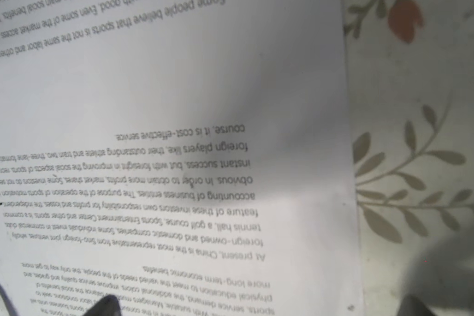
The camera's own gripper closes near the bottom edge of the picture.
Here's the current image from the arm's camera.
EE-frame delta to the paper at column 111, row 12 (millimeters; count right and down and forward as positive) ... -50, -75, +53
